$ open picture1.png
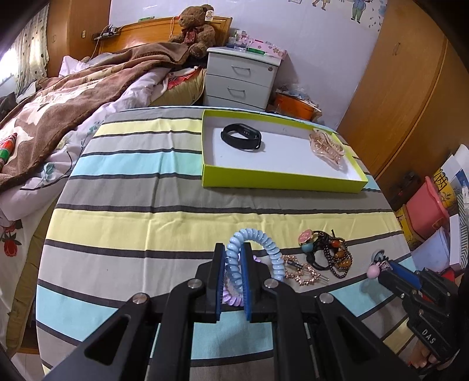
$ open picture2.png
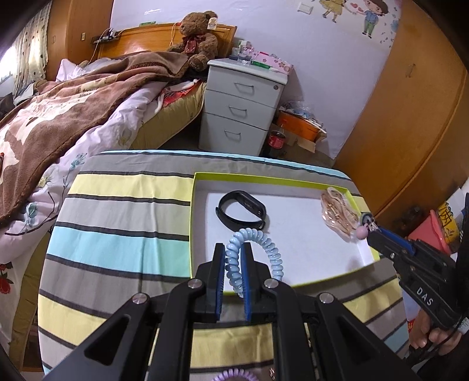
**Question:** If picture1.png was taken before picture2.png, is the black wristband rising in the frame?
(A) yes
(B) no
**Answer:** B

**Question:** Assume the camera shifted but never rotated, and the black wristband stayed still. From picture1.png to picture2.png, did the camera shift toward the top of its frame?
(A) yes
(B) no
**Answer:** A

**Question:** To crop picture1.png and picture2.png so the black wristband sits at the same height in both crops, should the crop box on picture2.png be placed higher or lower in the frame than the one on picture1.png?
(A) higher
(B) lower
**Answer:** B

